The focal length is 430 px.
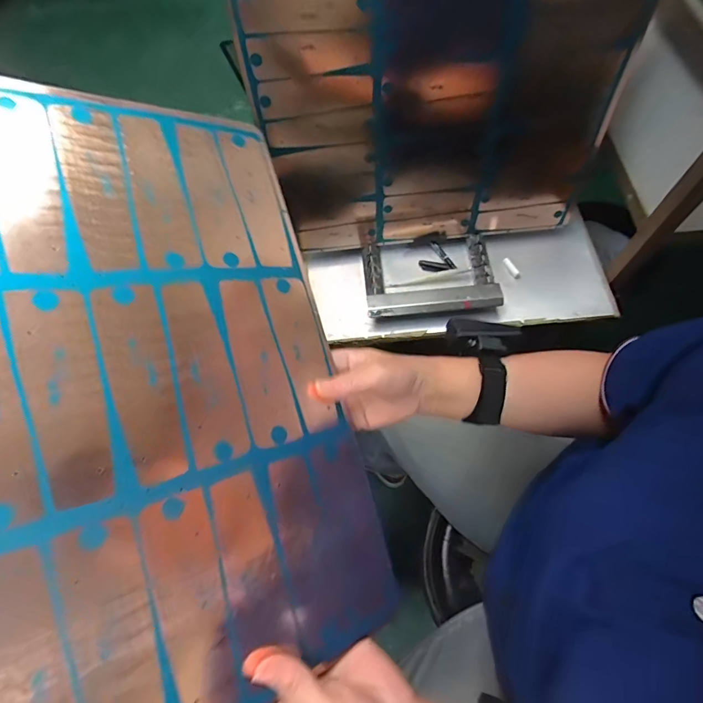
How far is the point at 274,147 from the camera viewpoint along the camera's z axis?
574 mm

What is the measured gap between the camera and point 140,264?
0.308m

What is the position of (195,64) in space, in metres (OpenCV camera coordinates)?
(-0.479, -0.880, 1.322)

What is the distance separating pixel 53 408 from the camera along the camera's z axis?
0.833ft

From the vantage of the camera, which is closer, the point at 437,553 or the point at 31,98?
the point at 31,98

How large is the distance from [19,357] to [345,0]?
1.412 ft

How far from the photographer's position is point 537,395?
410 millimetres

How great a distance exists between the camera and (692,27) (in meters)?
0.455

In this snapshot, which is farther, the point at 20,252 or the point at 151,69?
the point at 151,69

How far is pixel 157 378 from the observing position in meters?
0.294

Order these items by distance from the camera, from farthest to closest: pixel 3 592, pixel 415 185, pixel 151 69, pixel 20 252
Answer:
pixel 151 69 → pixel 415 185 → pixel 20 252 → pixel 3 592

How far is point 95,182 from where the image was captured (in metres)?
0.307

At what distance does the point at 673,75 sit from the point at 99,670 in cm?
74.9

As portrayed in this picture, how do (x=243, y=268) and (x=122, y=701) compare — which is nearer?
(x=122, y=701)

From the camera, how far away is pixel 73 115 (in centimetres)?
31.5

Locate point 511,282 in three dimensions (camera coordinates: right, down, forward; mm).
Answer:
(247, -107, 667)

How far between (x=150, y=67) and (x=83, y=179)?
134.7 cm

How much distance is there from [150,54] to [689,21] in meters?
1.394

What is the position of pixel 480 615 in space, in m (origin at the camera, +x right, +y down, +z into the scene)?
(0.164, 0.336, 0.549)

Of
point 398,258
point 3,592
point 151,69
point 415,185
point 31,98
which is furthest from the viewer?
point 151,69

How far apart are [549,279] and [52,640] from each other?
0.686 meters

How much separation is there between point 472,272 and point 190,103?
125.1 cm

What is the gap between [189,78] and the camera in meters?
1.354
